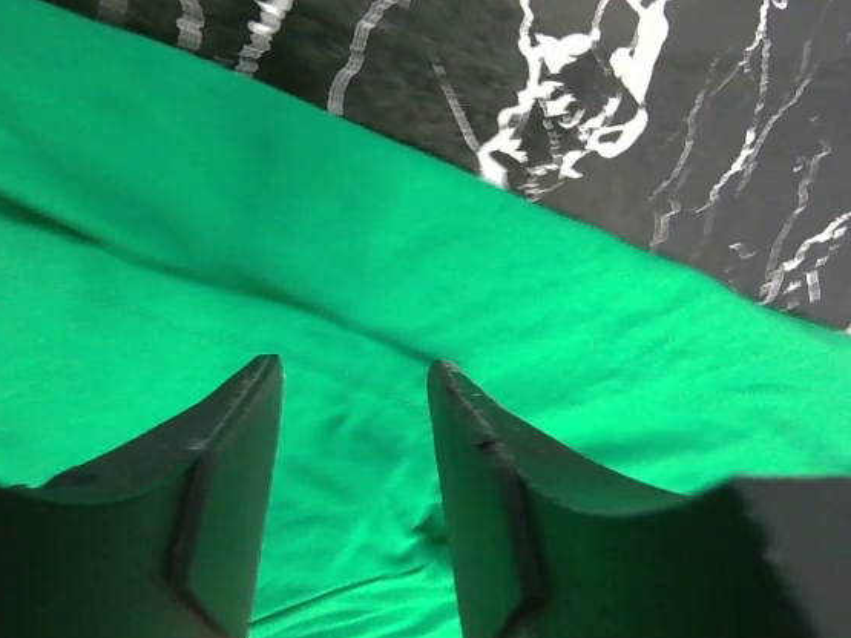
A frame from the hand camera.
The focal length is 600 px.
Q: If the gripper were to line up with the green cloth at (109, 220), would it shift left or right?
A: Left, that's it.
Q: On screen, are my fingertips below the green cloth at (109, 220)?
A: Yes.
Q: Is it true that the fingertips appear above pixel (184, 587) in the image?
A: Yes.
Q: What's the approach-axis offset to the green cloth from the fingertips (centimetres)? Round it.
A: Approximately 4cm.
